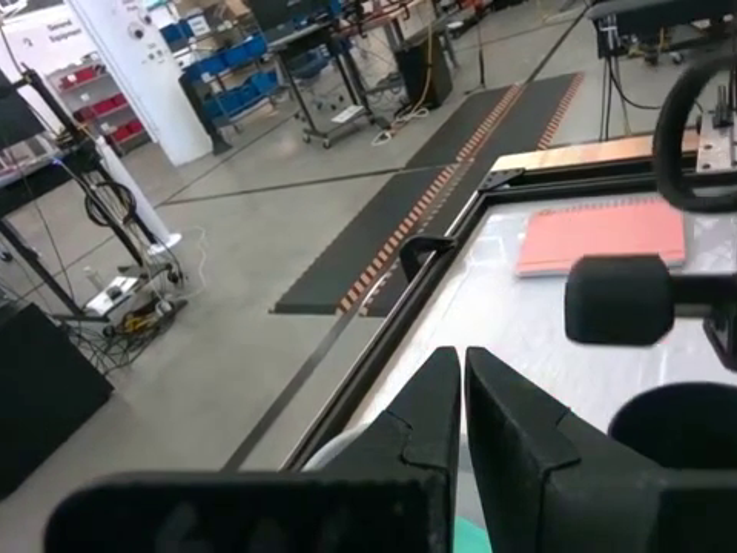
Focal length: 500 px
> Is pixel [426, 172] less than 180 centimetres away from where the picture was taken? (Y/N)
N
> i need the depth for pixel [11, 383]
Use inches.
79.6 inches
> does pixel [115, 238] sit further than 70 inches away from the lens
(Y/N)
Y
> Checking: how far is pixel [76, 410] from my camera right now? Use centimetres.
219.3 centimetres
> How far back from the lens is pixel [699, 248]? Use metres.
0.485 metres
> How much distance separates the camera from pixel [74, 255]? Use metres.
3.728 metres
